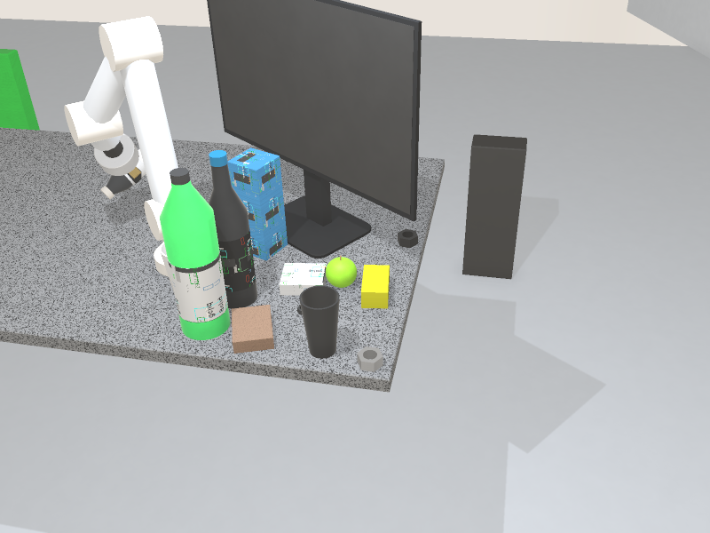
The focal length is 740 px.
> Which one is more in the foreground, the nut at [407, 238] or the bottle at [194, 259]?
The bottle
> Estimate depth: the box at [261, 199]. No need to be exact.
1.4 m
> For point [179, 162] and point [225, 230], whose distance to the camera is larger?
Point [179, 162]
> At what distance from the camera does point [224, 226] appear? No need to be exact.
1.3 m
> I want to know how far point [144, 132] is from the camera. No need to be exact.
1.4 m
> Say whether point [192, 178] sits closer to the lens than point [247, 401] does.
Yes
